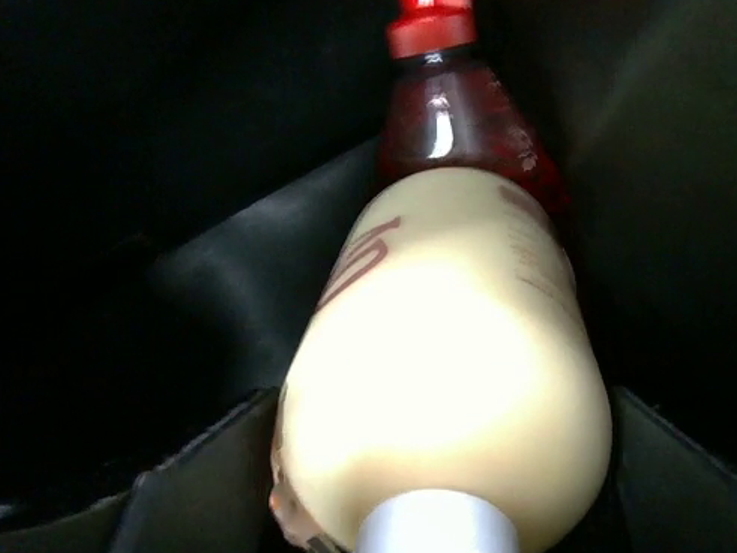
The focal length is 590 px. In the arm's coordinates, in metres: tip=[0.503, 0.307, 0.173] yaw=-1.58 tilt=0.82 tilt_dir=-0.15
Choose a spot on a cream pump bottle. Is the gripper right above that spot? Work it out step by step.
Cream pump bottle: pixel (443, 362)
Spot straight below the gripper: (441, 400)
Error right in the picture ≈ -0.004 m
Error up in the picture ≈ 0.014 m
Picture right, in the arm's axes = (cos(yaw), sin(yaw)) = (cos(-1.58), sin(-1.58)) = (-0.009, -1.000)
Picture up, in the arm's axes = (-sin(yaw), cos(yaw)) = (1.000, -0.009)
Move = error right · picture right + error up · picture up = -0.004 · (-0.009, -1.000) + 0.014 · (1.000, -0.009) = (0.014, 0.004) m
New position = tip + move = (0.503, 0.307) + (0.014, 0.004) = (0.517, 0.311) m
Distance to move = √(0.014² + 0.004²) = 0.015 m
Lined up (within 0.02 m)? 0.015 < 0.02, so yes
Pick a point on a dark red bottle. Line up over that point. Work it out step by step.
Dark red bottle: pixel (452, 122)
Spot straight below the gripper: (441, 400)
Error right in the picture ≈ 0.011 m
Error up in the picture ≈ 0.084 m
Picture right, in the arm's axes = (cos(yaw), sin(yaw)) = (cos(-1.58), sin(-1.58)) = (-0.009, -1.000)
Picture up, in the arm's axes = (-sin(yaw), cos(yaw)) = (1.000, -0.009)
Move = error right · picture right + error up · picture up = 0.011 · (-0.009, -1.000) + 0.084 · (1.000, -0.009) = (0.084, -0.012) m
New position = tip + move = (0.503, 0.307) + (0.084, -0.012) = (0.587, 0.295) m
Distance to move = √(0.084² + (-0.012)²) = 0.085 m
Lined up before moving (within 0.02 m)? 0.085 ≥ 0.02, so no
